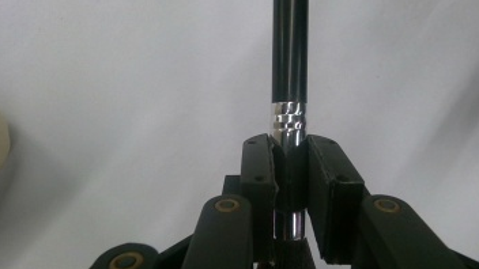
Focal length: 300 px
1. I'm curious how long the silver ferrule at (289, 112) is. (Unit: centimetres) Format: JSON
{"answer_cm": 1.4}
